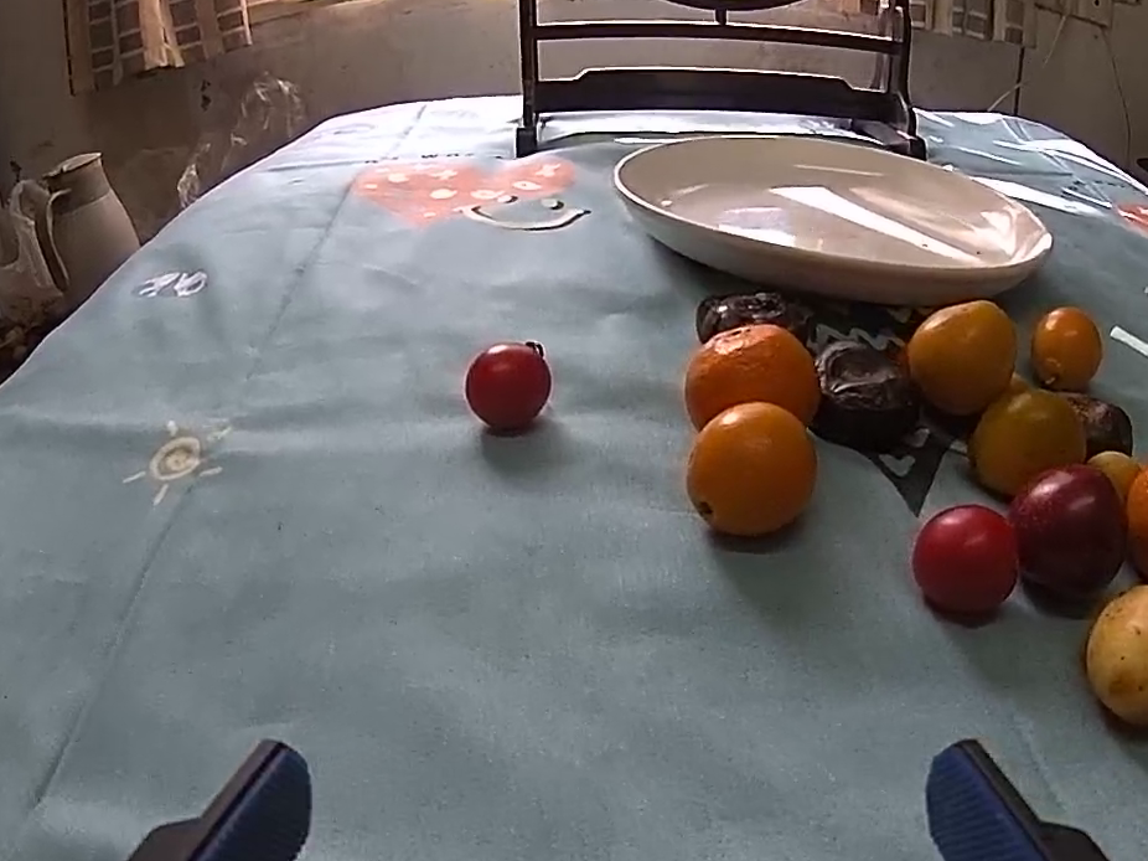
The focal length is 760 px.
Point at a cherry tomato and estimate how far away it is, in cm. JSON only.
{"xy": [507, 381], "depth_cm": 25.9}
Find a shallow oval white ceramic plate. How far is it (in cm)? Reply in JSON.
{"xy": [846, 218], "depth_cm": 43.3}
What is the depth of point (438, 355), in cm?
30.7
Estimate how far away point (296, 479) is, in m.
0.246
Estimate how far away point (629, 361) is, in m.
0.301
